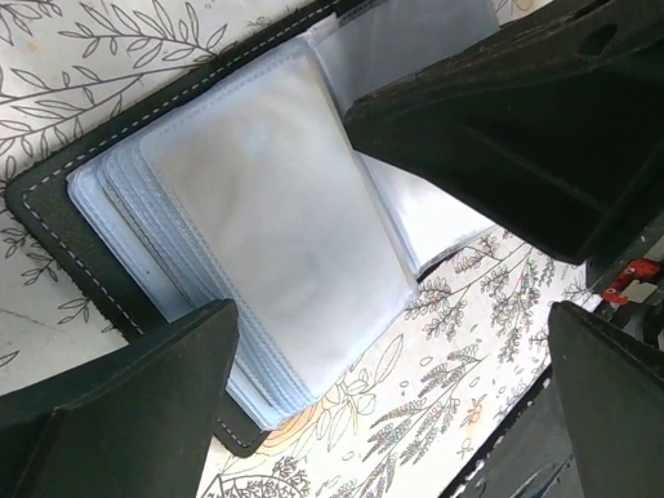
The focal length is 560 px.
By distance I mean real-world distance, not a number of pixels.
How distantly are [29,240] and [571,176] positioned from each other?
5.28 inches

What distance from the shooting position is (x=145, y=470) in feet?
0.33

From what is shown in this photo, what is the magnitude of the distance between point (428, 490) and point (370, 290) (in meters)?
0.12

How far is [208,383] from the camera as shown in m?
0.13

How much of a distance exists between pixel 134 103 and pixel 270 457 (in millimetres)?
120

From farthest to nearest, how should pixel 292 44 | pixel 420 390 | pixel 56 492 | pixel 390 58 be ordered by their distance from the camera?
pixel 420 390
pixel 390 58
pixel 292 44
pixel 56 492

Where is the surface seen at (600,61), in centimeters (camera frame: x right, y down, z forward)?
(5.7, -4.0, 11.0)

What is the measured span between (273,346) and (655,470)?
0.346 ft

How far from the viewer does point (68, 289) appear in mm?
146

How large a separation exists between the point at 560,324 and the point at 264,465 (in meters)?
0.11

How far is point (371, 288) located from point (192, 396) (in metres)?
0.07

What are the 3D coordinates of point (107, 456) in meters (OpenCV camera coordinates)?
(-0.033, 0.031, 0.088)

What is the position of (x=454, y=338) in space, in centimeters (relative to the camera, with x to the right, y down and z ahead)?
(5.2, 3.8, 23.2)

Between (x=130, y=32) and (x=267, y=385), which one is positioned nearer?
(x=130, y=32)

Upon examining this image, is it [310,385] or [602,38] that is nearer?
[602,38]

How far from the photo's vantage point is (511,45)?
134 mm

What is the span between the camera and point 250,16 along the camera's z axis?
15.5 cm

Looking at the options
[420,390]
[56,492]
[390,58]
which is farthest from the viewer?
[420,390]

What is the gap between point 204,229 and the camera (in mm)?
146

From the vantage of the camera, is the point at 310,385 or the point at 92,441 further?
the point at 310,385

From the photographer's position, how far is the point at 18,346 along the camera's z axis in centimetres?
14.2

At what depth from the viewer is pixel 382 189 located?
0.18 meters

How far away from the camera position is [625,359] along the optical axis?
94 millimetres
